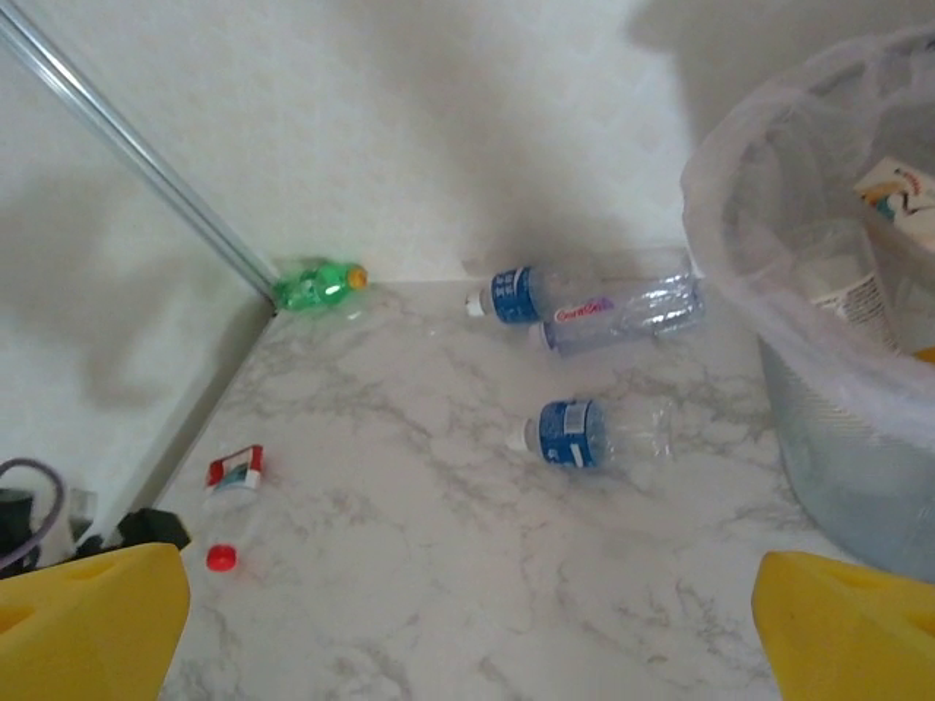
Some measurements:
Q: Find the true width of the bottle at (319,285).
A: about 6.0 centimetres
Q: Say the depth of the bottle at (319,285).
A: about 86.3 centimetres
